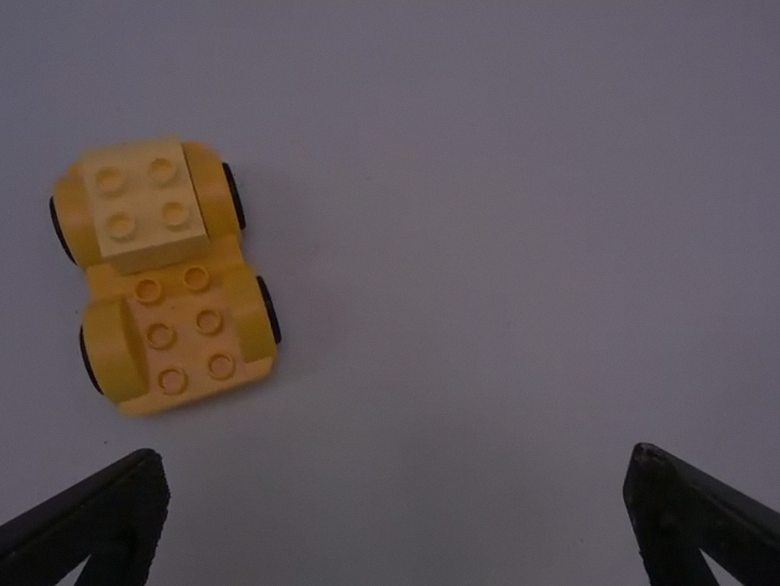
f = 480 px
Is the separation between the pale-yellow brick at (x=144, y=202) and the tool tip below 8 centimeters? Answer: no
